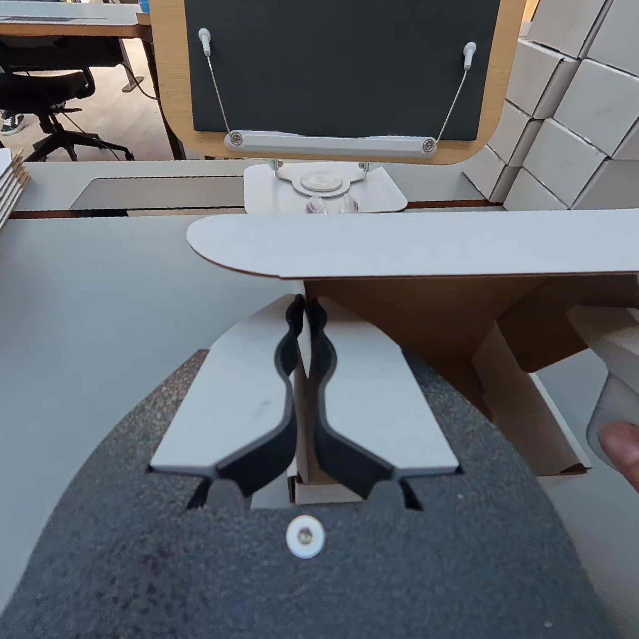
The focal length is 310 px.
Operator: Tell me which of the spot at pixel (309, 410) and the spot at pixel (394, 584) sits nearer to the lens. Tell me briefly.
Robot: Should be the spot at pixel (394, 584).
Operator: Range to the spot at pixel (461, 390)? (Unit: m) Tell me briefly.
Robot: Somewhere near 0.243 m.
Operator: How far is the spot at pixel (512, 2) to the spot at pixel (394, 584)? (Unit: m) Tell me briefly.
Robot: About 0.444 m.
